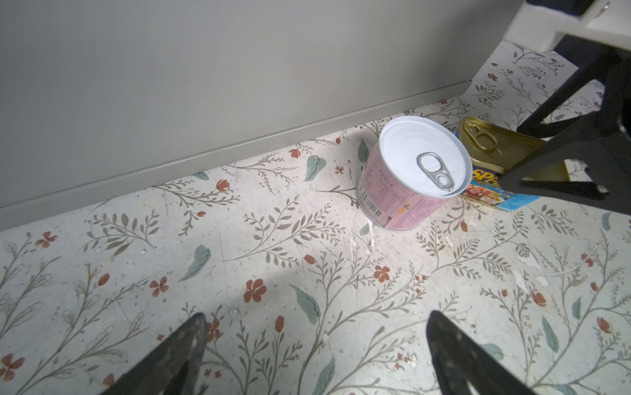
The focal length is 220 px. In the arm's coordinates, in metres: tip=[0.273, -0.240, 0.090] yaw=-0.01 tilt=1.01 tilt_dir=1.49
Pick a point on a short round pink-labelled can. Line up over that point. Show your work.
Short round pink-labelled can: pixel (419, 160)
Where the gripper would land: (300, 332)
Gap right in the image ≈ 0.083 m
Gap up in the image ≈ 0.105 m
Image right, in the arm's axes = (cos(yaw), sin(yaw)) = (cos(-0.01), sin(-0.01)) = (1.000, -0.010)
Image up, in the arm's axes = (-sin(yaw), cos(yaw)) = (0.010, 1.000)
Move = gap right * image right + gap up * image up = 0.083 * (1.000, -0.010) + 0.105 * (0.010, 1.000) = (0.084, 0.104) m
New position = tip + move = (0.273, -0.240) + (0.084, 0.104) = (0.357, -0.136) m
Length of the move = sqrt(0.084^2 + 0.104^2) = 0.134 m
Lined up before moving (within 0.02 m)? 0.134 >= 0.02, so no
